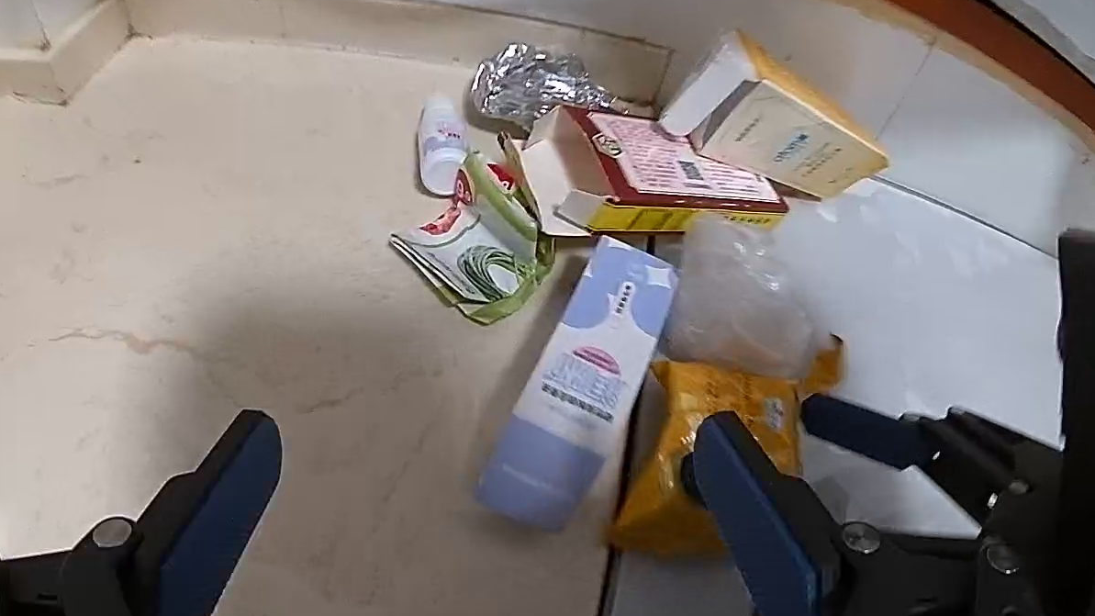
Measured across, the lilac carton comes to 4 cm.
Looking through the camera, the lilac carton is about 18 cm away.
